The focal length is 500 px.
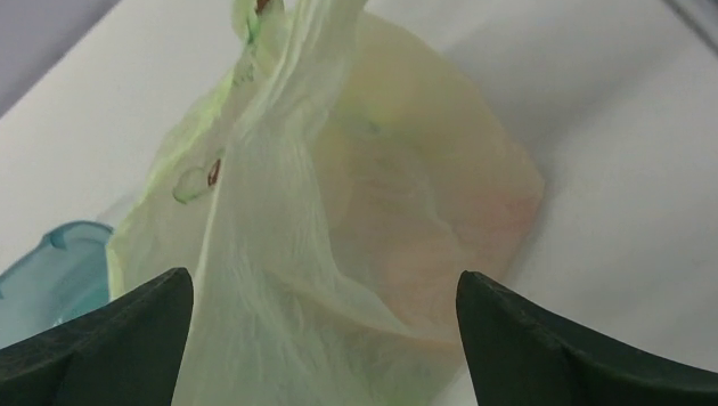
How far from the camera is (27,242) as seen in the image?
558mm

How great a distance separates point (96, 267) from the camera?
48.5cm

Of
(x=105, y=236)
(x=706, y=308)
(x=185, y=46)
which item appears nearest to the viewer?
(x=706, y=308)

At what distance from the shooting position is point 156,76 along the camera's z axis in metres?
0.53

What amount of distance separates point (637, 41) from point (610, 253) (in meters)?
0.16

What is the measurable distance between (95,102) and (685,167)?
0.57m

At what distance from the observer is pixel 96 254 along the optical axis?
0.46 metres

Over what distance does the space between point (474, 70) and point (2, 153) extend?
1.873 ft

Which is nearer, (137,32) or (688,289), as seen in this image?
(688,289)

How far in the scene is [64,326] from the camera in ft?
0.31

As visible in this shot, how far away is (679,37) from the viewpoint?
0.37 metres

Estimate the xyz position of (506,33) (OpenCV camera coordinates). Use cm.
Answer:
(11.9, -13.6, 40.9)

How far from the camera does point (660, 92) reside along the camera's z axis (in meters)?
0.37

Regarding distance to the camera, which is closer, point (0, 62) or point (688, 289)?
point (688, 289)

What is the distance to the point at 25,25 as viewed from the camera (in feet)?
1.76

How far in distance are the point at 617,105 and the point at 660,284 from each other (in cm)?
13.2

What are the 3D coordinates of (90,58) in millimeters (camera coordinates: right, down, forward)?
(-313, -168, 561)
